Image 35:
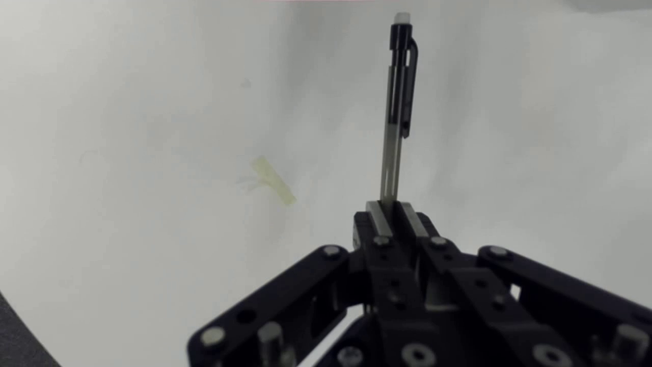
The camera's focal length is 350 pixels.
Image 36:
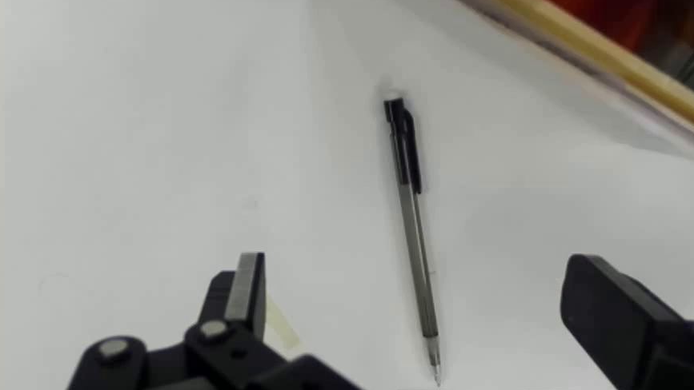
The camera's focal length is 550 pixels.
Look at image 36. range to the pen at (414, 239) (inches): 10
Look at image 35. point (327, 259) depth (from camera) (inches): 5
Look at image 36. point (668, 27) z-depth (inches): 9
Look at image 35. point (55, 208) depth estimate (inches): 9
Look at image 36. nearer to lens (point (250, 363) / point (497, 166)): point (250, 363)
